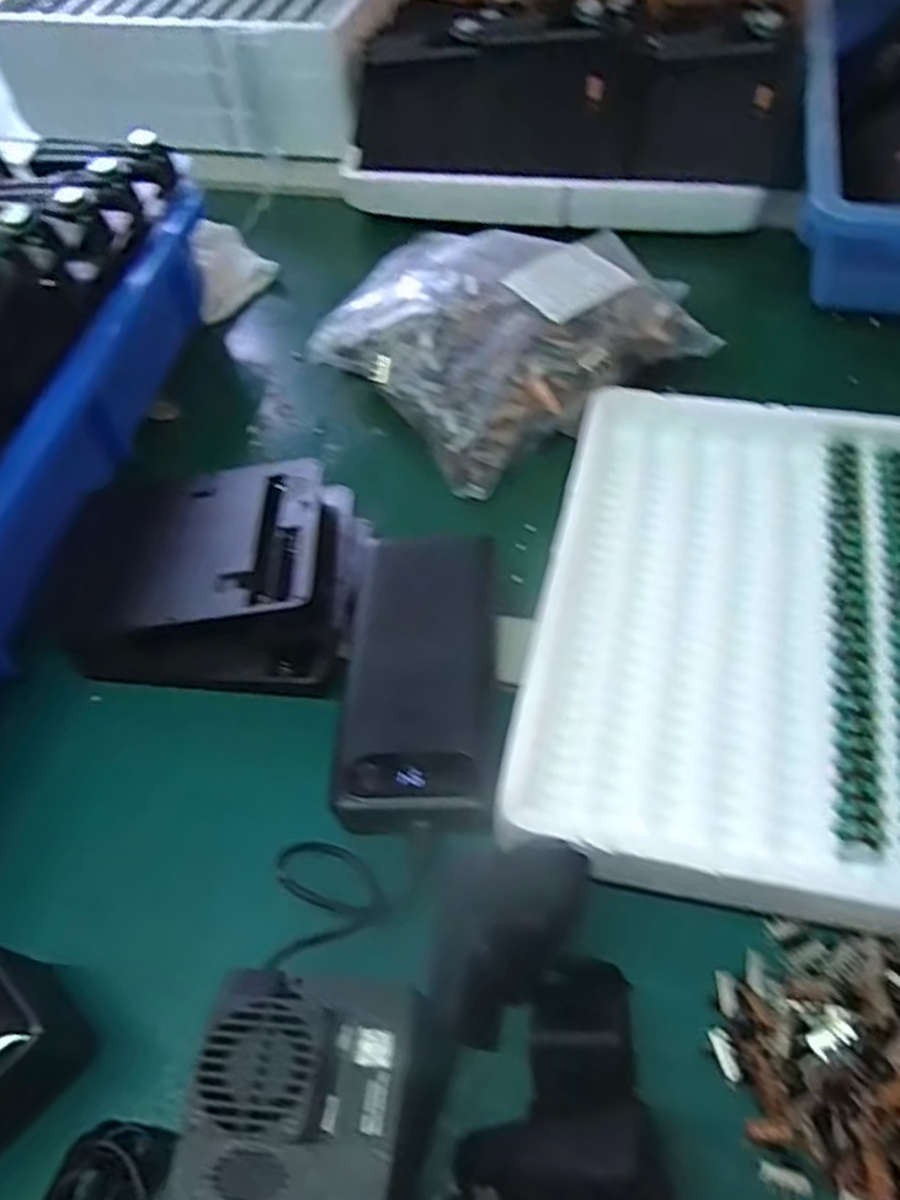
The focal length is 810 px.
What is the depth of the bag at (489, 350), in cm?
52.2
